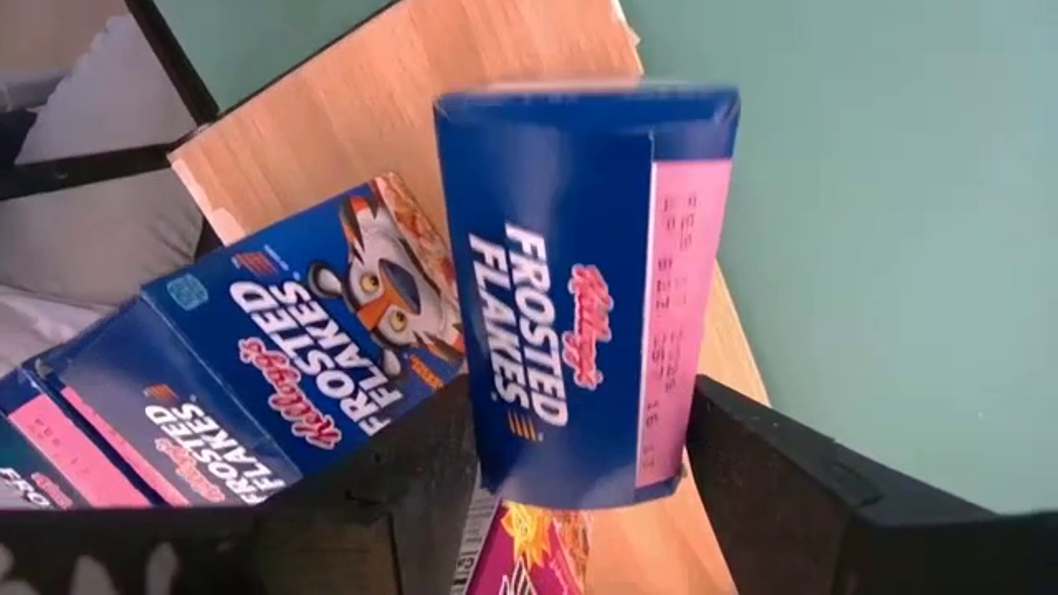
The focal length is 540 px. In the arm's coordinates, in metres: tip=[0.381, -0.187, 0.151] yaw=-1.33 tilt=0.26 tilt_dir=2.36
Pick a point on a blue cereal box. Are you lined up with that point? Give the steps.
Blue cereal box: pixel (586, 167)
Going straight down, the gripper lands at: (583, 396)
Error right in the picture ≈ 0.001 m
Error up in the picture ≈ 0.052 m
Picture right, in the arm's axes = (cos(yaw), sin(yaw)) = (cos(-1.33), sin(-1.33)) = (0.238, -0.971)
Picture up, in the arm's axes = (-sin(yaw), cos(yaw)) = (0.971, 0.238)
Move = error right × picture right + error up × picture up = 0.001 × (0.238, -0.971) + 0.052 × (0.971, 0.238) = (0.051, 0.011) m
New position = tip + move = (0.381, -0.187) + (0.051, 0.011) = (0.432, -0.176) m
Distance to move = √(0.051² + 0.011²) = 0.052 m
Lined up (within 0.02 m)? 0.052 ≥ 0.02, so no
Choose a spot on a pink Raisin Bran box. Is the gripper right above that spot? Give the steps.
Pink Raisin Bran box: pixel (523, 552)
Going straight down, the gripper lands at: (583, 396)
Error right in the picture ≈ -0.022 m
Error up in the picture ≈ -0.095 m
Picture right, in the arm's axes = (cos(yaw), sin(yaw)) = (cos(-1.33), sin(-1.33)) = (0.238, -0.971)
Picture up, in the arm's axes = (-sin(yaw), cos(yaw)) = (0.971, 0.238)
Move = error right × picture right + error up × picture up = -0.022 × (0.238, -0.971) + (-0.095) × (0.971, 0.238) = (-0.097, -0.001) m
New position = tip + move = (0.381, -0.187) + (-0.097, -0.001) = (0.284, -0.188) m
Distance to move = √((-0.097)² + (-0.001)²) = 0.097 m
Lined up (within 0.02 m)? 0.097 ≥ 0.02, so no
